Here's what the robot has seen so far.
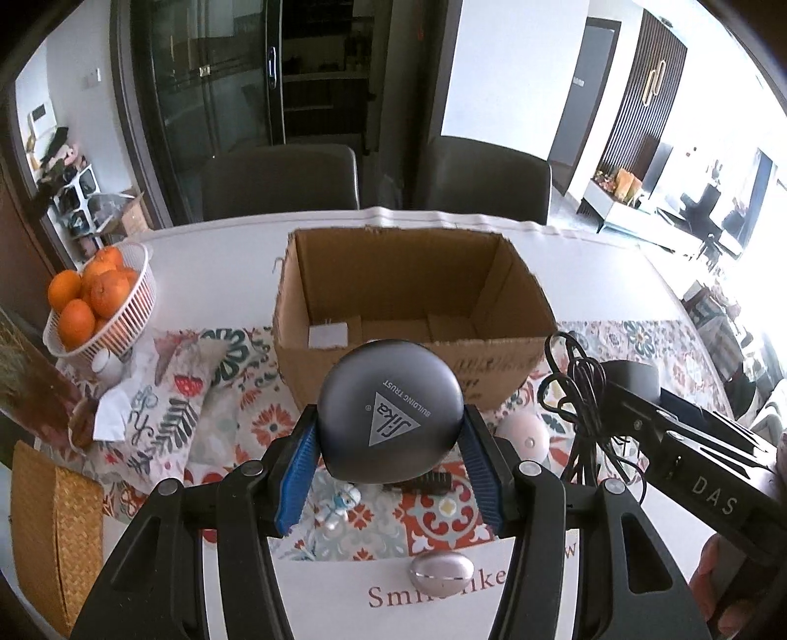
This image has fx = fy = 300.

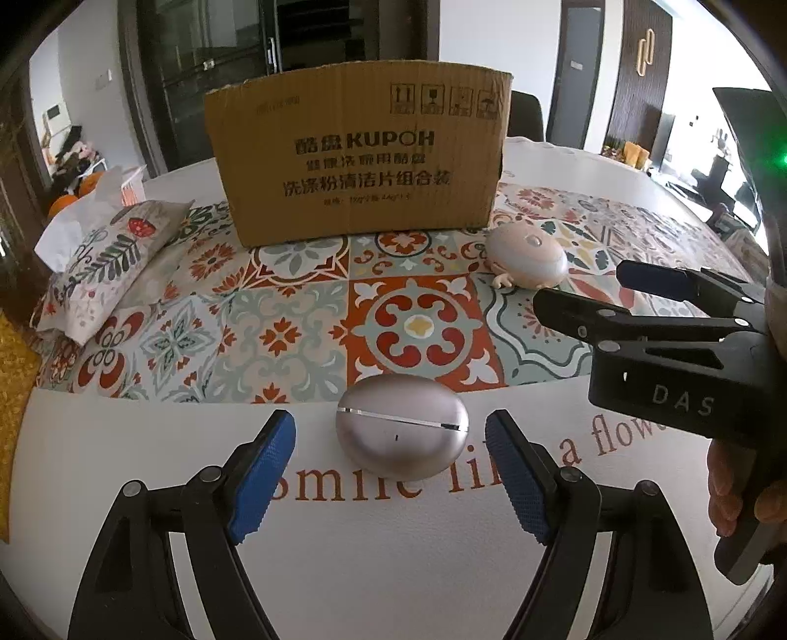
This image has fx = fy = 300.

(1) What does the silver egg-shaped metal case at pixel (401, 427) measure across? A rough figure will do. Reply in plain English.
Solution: Approximately 0.06 m.
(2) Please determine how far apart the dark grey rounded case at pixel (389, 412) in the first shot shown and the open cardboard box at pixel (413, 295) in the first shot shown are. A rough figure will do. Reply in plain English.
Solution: It's about 0.29 m.
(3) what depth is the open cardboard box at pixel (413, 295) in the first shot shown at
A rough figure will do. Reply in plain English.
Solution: I'd say 0.38 m.
